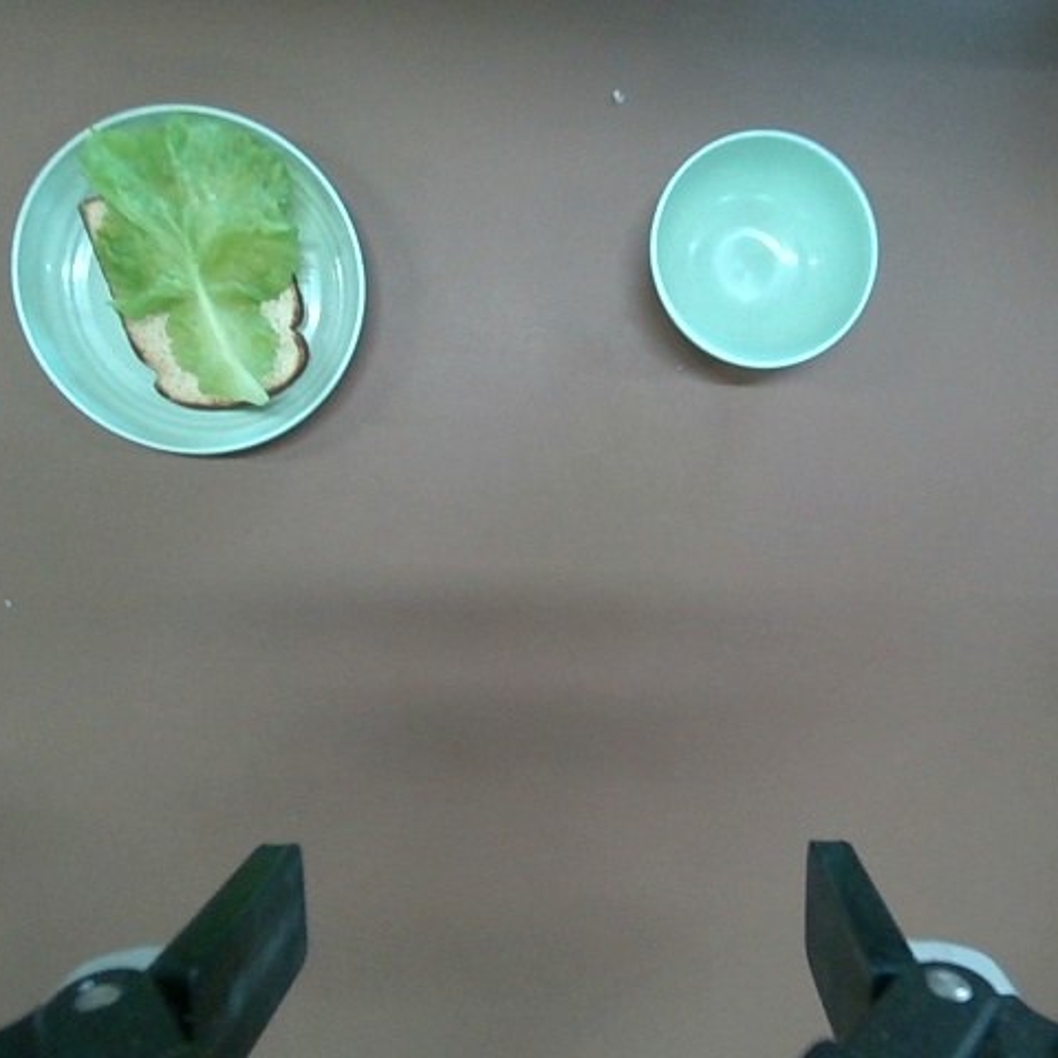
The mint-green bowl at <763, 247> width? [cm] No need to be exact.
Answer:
13 centimeters
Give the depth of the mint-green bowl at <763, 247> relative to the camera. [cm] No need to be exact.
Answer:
53 centimeters
